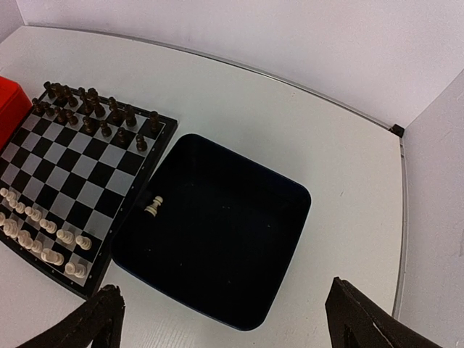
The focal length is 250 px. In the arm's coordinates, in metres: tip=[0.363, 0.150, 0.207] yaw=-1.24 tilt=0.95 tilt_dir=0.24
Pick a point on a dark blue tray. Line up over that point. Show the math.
Dark blue tray: at (216, 248)
Spot straight below the gripper: (204, 297)
Gap right in the picture ≈ 0.014 m
Gap up in the picture ≈ 0.063 m
Picture right, in the arm's axes = (cos(yaw), sin(yaw)) = (cos(-1.24), sin(-1.24)) = (0.325, -0.946)
Picture up, in the arm's axes = (-sin(yaw), cos(yaw)) = (0.946, 0.325)
Move = gap right · picture right + gap up · picture up = 0.014 · (0.325, -0.946) + 0.063 · (0.946, 0.325) = (0.064, 0.007) m
Goal = tip + move = (0.363, 0.150) + (0.064, 0.007) = (0.427, 0.157) m
Length of the move = √(0.064² + 0.007²) = 0.064 m
Lined up already (within 0.02 m)? 0.064 ≥ 0.02, so no
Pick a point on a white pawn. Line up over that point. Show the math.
White pawn: at (84, 242)
Spot straight below the gripper: (204, 297)
Gap right in the picture ≈ -0.144 m
Gap up in the picture ≈ 0.052 m
Picture right, in the arm's axes = (cos(yaw), sin(yaw)) = (cos(-1.24), sin(-1.24)) = (0.325, -0.946)
Picture up, in the arm's axes = (-sin(yaw), cos(yaw)) = (0.946, 0.325)
Move = gap right · picture right + gap up · picture up = -0.144 · (0.325, -0.946) + 0.052 · (0.946, 0.325) = (0.002, 0.153) m
Goal = tip + move = (0.363, 0.150) + (0.002, 0.153) = (0.365, 0.303) m
Length of the move = √(0.002² + 0.153²) = 0.153 m
Lined up already (within 0.02 m)? 0.153 ≥ 0.02, so no
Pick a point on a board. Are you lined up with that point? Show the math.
Board: at (84, 179)
Spot straight below the gripper: (204, 297)
Gap right in the picture ≈ -0.172 m
Gap up in the picture ≈ 0.143 m
Picture right, in the arm's axes = (cos(yaw), sin(yaw)) = (cos(-1.24), sin(-1.24)) = (0.325, -0.946)
Picture up, in the arm's axes = (-sin(yaw), cos(yaw)) = (0.946, 0.325)
Move = gap right · picture right + gap up · picture up = -0.172 · (0.325, -0.946) + 0.143 · (0.946, 0.325) = (0.079, 0.209) m
Goal = tip + move = (0.363, 0.150) + (0.079, 0.209) = (0.442, 0.359) m
Length of the move = √(0.079² + 0.209²) = 0.223 m
Lined up (within 0.02 m)? 0.223 ≥ 0.02, so no
